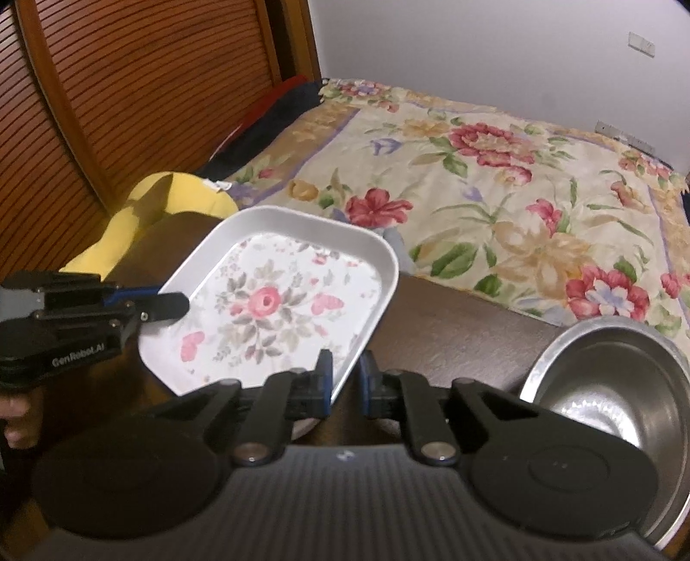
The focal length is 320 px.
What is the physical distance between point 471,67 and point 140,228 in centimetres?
171.2

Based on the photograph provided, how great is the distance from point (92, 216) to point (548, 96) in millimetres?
1963

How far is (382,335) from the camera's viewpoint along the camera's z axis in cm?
17.1

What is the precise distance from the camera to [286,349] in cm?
16.2

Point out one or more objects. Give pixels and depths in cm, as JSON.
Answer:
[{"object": "steel bowl", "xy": [604, 380], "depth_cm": 11.9}, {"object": "slatted wooden panel", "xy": [130, 86], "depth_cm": 48.7}]

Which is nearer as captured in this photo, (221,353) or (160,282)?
(221,353)

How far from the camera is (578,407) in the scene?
0.409 feet

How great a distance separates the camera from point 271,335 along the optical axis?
169 millimetres

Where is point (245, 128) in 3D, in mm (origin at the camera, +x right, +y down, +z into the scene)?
(-300, -452, 807)

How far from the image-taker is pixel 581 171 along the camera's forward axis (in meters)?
0.656

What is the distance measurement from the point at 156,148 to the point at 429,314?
30.63 inches

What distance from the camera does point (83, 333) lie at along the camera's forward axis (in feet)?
0.384

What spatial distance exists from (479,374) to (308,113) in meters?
0.951

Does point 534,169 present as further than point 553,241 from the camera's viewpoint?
Yes

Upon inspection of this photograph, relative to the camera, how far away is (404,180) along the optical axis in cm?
68.0

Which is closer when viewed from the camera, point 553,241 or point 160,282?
point 160,282

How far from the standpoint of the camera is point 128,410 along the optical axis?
164 mm

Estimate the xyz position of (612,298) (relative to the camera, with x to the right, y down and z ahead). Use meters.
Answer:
(0.484, 0.026, 0.435)
